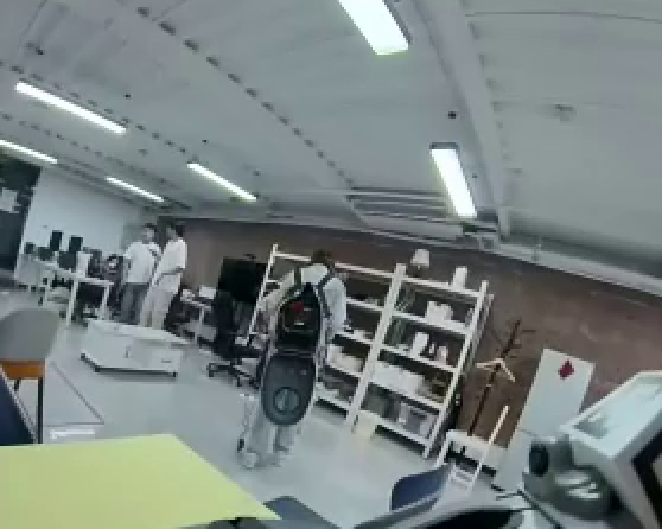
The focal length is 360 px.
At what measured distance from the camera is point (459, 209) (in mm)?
3611

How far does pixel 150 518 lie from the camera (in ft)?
1.10

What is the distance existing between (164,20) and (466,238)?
3.87 metres

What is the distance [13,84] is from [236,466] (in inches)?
194.51

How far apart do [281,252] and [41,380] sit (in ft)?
13.71

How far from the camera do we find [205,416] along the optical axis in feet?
8.94

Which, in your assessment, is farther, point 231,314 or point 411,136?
point 231,314

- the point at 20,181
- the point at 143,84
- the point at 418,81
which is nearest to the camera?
the point at 418,81

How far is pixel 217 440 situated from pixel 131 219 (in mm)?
3875

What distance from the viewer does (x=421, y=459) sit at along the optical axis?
3625 millimetres

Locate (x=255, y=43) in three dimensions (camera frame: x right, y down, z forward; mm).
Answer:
(-484, -1700, 2595)

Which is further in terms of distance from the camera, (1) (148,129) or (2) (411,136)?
(1) (148,129)

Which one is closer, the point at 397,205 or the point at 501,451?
the point at 501,451

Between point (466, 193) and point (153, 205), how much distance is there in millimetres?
4244

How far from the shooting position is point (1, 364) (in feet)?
3.47

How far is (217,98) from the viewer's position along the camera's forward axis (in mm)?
3339

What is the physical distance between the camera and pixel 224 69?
9.698ft

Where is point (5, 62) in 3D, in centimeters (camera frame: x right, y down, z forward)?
(-322.5, -244.9, 273.3)

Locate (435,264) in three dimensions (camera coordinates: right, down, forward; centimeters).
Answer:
(131.6, -1.9, 470.5)

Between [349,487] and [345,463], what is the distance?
417mm

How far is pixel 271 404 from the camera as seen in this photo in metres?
2.24

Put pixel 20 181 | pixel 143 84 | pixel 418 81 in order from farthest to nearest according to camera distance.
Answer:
pixel 20 181 → pixel 143 84 → pixel 418 81

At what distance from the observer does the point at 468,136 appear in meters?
3.14
